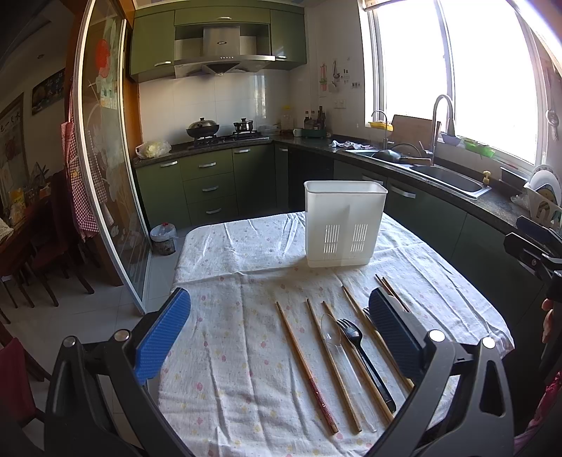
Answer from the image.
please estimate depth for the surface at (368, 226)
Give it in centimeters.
37.1 centimeters

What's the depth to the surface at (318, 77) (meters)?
1.789 meters

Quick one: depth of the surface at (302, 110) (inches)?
83.2 inches

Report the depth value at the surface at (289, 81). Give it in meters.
2.169 meters

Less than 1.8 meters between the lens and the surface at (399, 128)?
yep

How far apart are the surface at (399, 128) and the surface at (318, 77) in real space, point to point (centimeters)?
112.1 centimeters

